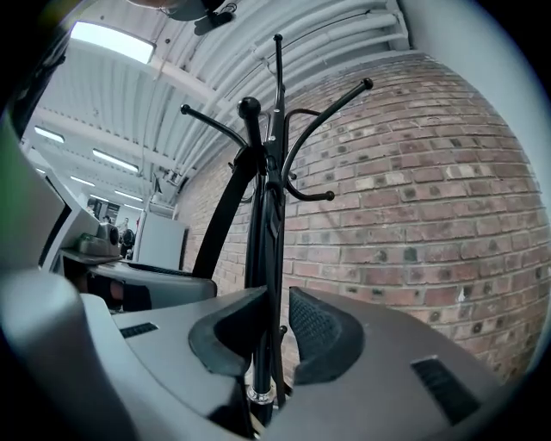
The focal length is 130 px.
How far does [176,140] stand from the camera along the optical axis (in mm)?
1712

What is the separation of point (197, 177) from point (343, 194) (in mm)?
2231

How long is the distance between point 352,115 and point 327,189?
0.402 metres

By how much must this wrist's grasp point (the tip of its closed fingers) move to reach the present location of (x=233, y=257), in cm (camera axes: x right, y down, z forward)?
(-24.7, 15.7, 61.3)

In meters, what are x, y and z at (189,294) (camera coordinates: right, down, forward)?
(-0.068, 0.057, 0.081)

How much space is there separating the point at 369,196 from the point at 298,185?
290mm

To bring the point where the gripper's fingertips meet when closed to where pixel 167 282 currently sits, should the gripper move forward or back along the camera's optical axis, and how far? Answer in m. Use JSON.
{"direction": "back", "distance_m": 0.034}

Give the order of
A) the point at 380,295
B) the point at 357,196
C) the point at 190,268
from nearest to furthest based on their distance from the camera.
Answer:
the point at 380,295
the point at 357,196
the point at 190,268

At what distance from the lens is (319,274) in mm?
402

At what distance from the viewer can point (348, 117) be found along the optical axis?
466 millimetres

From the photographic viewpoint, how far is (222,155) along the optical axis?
4.440 feet

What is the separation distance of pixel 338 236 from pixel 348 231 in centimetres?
3.4

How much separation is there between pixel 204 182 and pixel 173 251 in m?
0.948

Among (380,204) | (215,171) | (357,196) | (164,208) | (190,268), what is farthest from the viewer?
(164,208)

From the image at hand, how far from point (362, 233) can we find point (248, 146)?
1.262 ft

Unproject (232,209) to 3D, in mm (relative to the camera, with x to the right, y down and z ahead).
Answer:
(-48, -12, 134)

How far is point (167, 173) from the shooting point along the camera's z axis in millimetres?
2493

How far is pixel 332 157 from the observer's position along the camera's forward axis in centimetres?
47.7

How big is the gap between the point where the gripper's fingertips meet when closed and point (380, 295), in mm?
369

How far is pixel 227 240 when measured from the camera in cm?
80.1

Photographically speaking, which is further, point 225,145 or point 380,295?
point 225,145

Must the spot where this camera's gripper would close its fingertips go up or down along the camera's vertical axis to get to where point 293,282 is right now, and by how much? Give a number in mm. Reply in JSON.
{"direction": "down", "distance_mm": 172}

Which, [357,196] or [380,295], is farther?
[357,196]

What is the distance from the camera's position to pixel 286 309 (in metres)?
0.440

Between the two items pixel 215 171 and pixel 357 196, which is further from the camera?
pixel 215 171

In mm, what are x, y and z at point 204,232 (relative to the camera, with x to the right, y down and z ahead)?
(-660, 108, 1081)

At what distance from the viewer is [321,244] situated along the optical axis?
426mm
